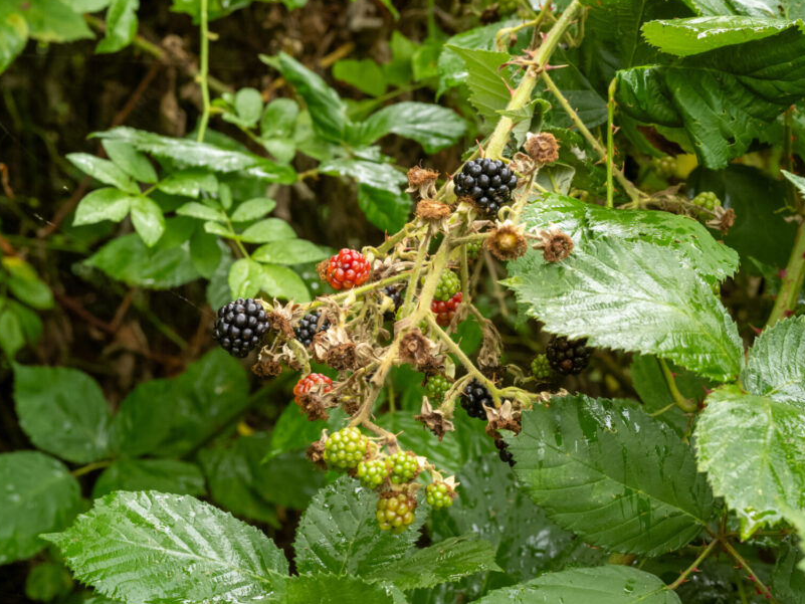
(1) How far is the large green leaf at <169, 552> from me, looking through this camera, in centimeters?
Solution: 34.5
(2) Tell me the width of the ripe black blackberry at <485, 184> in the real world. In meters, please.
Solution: 0.019
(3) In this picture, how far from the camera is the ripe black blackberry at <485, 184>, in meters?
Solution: 0.307
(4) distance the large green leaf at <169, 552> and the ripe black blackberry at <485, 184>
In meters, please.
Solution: 0.165
